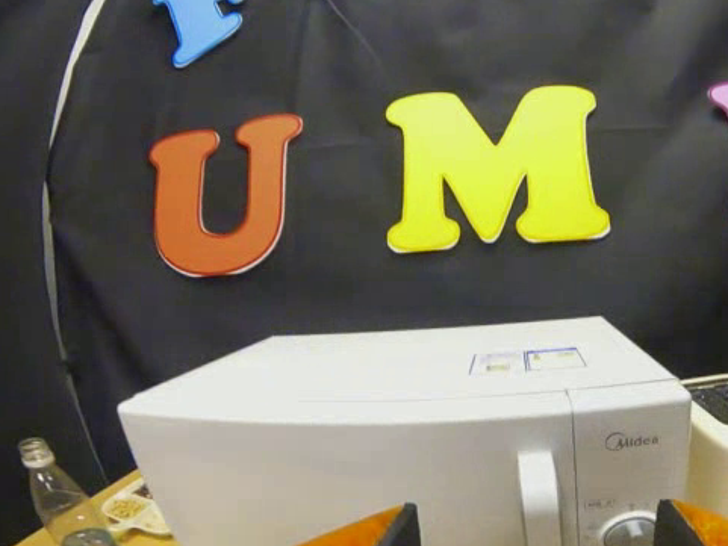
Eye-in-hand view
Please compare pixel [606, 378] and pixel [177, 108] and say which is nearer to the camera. It's pixel [606, 378].
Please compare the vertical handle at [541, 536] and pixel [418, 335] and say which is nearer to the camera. It's the vertical handle at [541, 536].
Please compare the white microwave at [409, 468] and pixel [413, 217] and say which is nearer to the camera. It's the white microwave at [409, 468].
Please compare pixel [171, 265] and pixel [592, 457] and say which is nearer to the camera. It's pixel [592, 457].
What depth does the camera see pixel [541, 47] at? Pixel [541, 47] sits about 26.7 in away.
